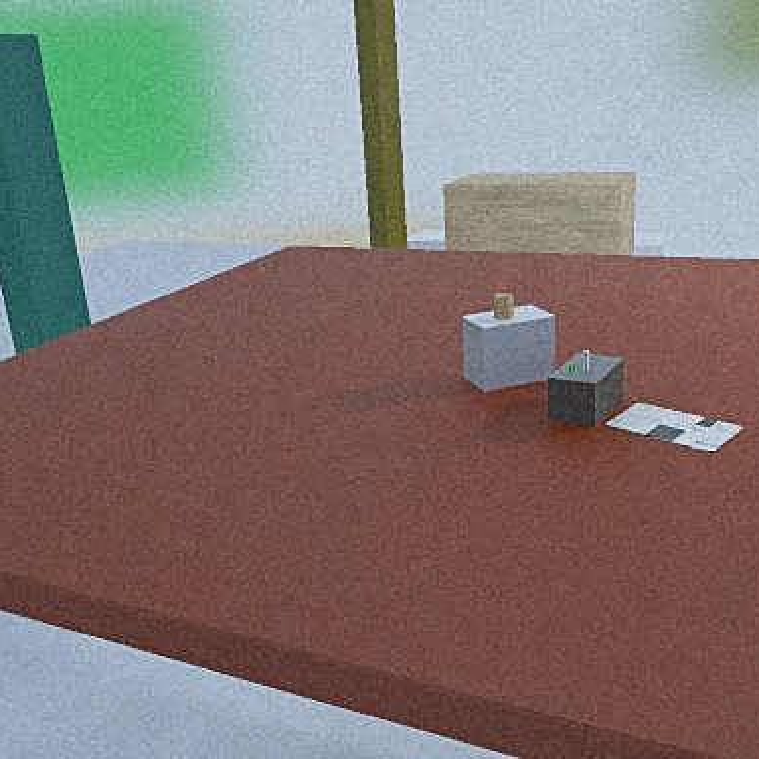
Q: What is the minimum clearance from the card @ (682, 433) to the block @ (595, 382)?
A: 0.6 centimetres
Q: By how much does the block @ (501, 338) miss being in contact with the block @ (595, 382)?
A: 3.9 centimetres
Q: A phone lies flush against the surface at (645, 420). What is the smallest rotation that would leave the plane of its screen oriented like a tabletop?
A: 0°
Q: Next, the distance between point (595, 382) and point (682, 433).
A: 7.4 centimetres
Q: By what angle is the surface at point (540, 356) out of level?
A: 90°
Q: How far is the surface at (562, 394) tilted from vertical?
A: 0°
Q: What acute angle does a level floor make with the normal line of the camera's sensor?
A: 20°
